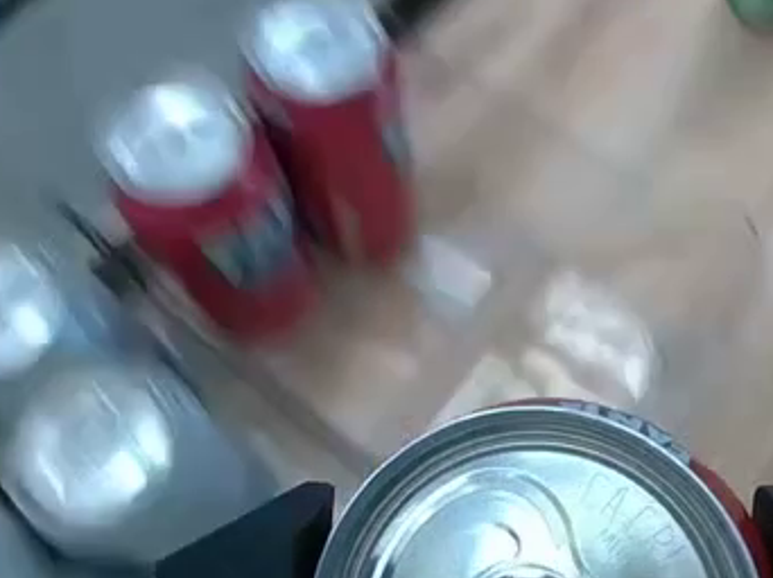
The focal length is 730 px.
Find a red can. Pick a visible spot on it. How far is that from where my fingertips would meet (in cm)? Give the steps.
Where the fingertips would meet: at (547, 522), depth ~ 11.0 cm
Red can: at (188, 159), depth ~ 26.8 cm
Ahead = object depth - fingertip depth = 26.8 - 11.0 = 15.8 cm
Right of the fingertips ~ -11.7 cm
Down from the fingertips ~ -10.6 cm
Straight-line distance = sqrt(ahead**2 + right**2 + down**2) = sqrt(15.8**2 + (-11.7)**2 + (-10.6)**2) = 22.3 cm
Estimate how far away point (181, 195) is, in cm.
26.3
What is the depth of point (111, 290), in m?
0.387
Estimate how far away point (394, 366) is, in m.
0.378
